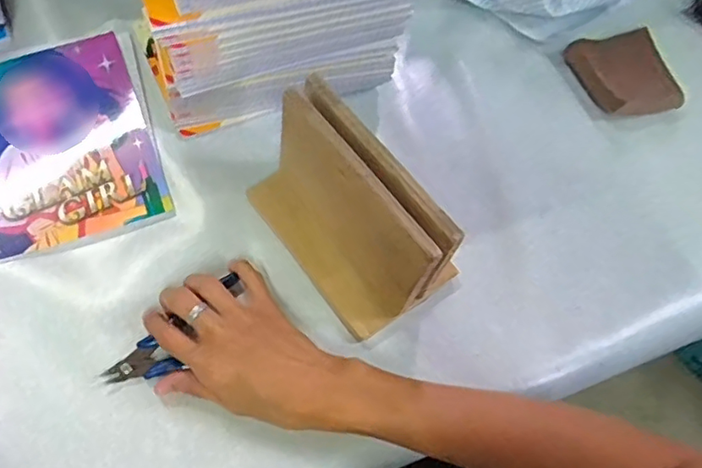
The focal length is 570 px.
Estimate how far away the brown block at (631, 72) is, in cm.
54.4
